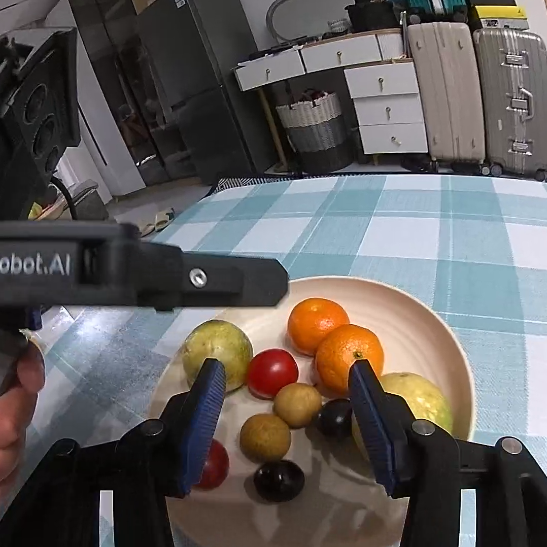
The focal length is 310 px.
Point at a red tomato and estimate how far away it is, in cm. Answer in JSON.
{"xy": [273, 368], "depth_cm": 19.1}
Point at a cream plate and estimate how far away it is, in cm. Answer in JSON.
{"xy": [343, 519], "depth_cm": 13.3}
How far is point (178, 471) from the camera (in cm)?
6.8
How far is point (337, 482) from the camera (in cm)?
15.2
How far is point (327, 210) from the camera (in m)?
0.389
